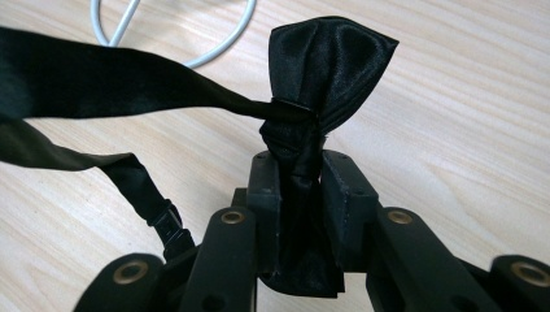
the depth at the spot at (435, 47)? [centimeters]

Looks like 20.0 centimeters.

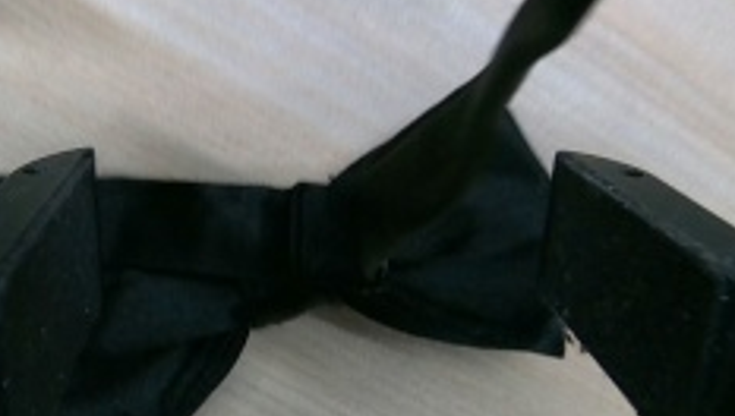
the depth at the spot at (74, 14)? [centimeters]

Looks like 11.9 centimeters.

